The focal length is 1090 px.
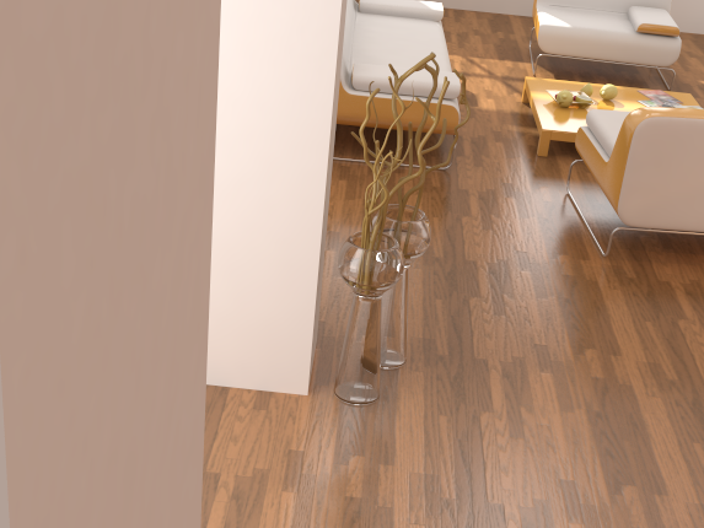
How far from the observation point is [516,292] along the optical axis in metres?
4.27

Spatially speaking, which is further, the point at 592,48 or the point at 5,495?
the point at 592,48

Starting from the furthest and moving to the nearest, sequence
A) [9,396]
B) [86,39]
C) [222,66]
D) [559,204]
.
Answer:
[559,204], [222,66], [86,39], [9,396]

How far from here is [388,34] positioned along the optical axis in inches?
249

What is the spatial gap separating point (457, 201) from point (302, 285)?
75.3 inches

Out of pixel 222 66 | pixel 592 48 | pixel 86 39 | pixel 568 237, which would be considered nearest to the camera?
pixel 86 39

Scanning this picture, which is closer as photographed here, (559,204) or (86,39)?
(86,39)

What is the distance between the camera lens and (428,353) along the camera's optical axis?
3787 millimetres

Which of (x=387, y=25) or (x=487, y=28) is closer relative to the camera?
(x=387, y=25)

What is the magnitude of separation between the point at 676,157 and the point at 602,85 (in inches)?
88.9

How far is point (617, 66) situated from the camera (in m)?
7.61

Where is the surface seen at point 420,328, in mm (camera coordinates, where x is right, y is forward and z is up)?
(249, 3942, -233)

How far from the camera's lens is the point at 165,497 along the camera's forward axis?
0.83 m

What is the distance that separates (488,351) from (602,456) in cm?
65

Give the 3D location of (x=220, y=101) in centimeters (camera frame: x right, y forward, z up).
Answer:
(-37, 307, 46)

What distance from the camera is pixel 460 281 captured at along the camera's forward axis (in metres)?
4.32

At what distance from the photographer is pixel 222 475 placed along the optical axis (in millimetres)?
3063

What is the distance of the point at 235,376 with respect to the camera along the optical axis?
3458 millimetres

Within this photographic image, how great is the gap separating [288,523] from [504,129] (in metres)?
3.67

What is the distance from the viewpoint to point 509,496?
310cm

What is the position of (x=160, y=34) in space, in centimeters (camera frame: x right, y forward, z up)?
(-11, 63, 13)

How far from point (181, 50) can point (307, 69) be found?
2.35m

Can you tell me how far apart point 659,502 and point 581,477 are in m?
0.23
